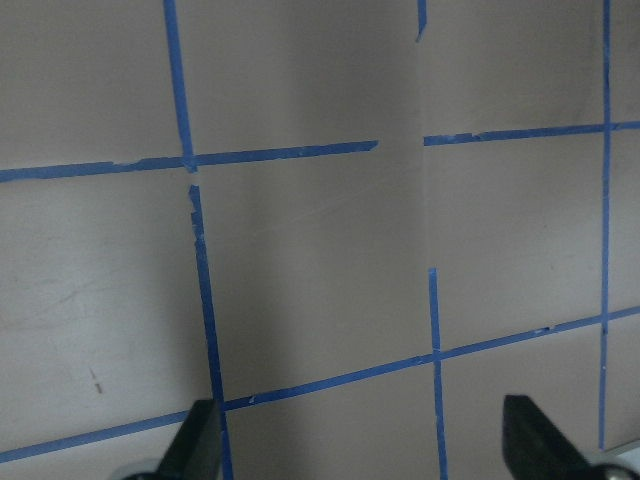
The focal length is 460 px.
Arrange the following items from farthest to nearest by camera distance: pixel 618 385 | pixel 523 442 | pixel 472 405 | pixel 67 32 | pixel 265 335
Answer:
pixel 618 385 → pixel 472 405 → pixel 265 335 → pixel 67 32 → pixel 523 442

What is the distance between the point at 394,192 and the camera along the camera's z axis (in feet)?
1.597

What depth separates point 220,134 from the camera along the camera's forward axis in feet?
1.395

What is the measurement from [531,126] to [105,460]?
56.3 cm

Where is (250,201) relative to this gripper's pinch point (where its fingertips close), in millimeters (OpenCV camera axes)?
(-82, -94, 280)

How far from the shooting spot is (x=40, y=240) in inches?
15.34

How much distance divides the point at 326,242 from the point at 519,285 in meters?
0.250

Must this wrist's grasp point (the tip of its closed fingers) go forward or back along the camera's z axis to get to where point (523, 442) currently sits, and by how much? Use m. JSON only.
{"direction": "back", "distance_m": 0.030}

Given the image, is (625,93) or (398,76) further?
(625,93)

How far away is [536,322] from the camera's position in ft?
1.858

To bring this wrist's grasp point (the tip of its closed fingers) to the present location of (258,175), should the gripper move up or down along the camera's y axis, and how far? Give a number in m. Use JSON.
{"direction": "up", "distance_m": 0.119}

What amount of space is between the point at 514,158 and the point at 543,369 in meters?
0.267

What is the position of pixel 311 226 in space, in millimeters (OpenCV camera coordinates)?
(-13, -13, 463)

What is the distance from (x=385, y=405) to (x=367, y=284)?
5.54 inches

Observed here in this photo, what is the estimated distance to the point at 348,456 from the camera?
0.506 meters

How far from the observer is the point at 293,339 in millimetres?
471

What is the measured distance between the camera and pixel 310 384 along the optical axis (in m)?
0.483

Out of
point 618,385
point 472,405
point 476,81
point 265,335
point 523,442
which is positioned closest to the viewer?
point 523,442

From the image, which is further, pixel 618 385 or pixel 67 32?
pixel 618 385

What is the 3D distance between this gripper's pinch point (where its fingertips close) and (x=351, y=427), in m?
0.374

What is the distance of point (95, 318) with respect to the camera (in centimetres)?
41.0

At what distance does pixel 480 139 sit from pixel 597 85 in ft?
0.581

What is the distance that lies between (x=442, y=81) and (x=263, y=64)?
19.1 centimetres

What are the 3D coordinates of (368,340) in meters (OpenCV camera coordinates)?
(0.047, 0.109, 0.498)

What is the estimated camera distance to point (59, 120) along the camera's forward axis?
1.258 feet

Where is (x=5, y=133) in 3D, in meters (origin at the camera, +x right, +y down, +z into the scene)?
(-0.258, -0.086, 0.373)

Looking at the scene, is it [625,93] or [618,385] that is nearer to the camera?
[625,93]
